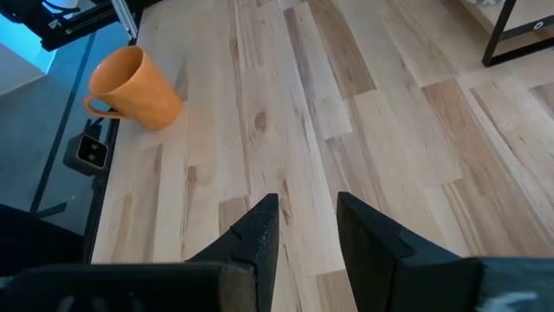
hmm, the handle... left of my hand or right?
left

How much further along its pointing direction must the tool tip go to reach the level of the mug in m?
0.266 metres

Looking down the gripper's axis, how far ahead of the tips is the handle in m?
0.315 metres

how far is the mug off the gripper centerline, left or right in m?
0.203 metres left

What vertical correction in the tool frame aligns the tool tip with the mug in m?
0.016 metres up

